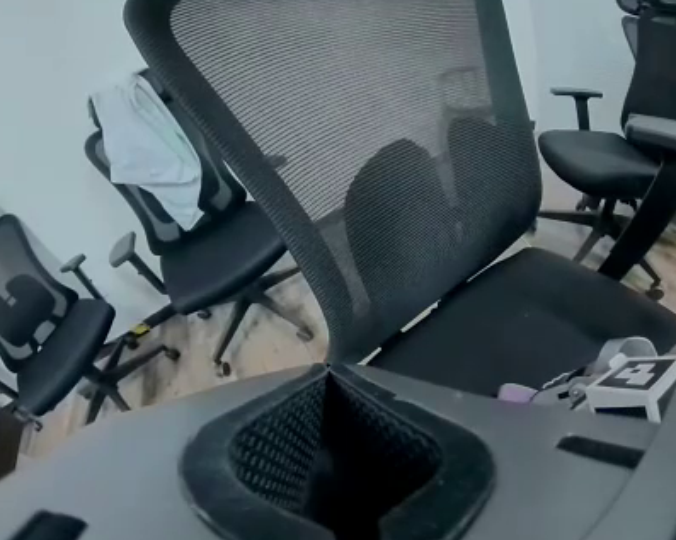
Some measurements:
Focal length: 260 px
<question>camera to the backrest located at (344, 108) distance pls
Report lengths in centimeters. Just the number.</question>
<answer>23.5</answer>
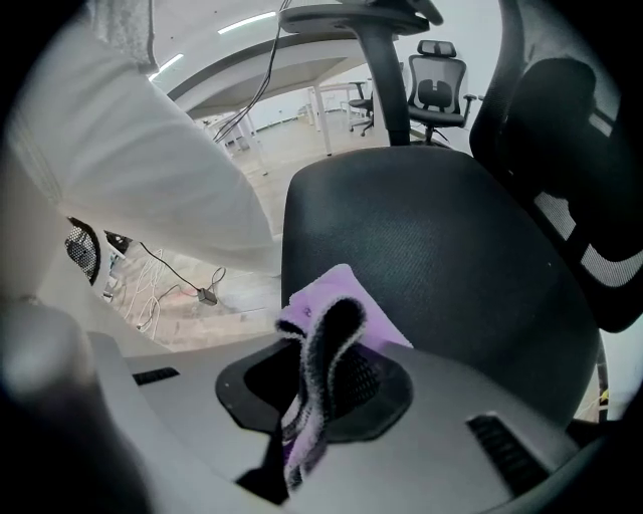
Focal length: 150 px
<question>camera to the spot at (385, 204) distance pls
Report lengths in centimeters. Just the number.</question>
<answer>17.7</answer>
